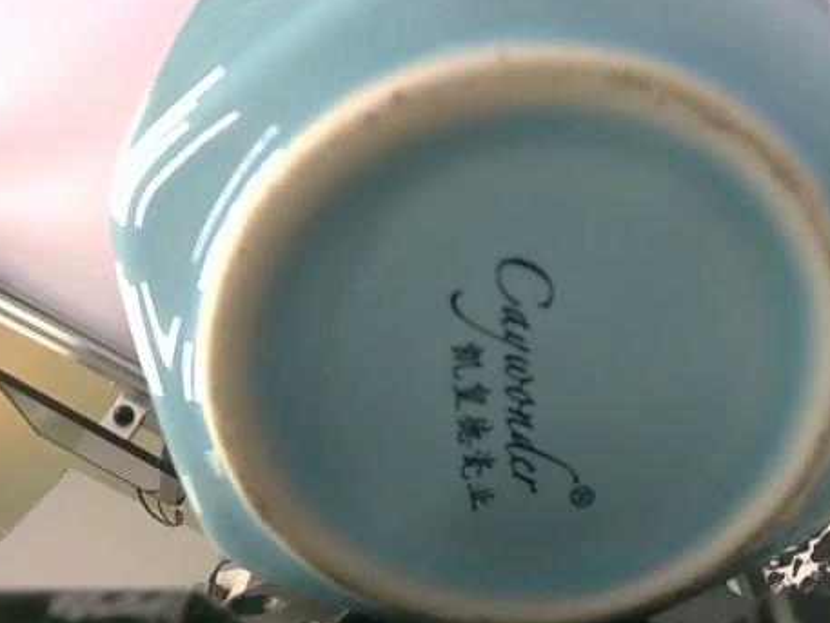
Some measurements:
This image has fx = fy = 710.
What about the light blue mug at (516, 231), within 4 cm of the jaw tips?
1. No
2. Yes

1

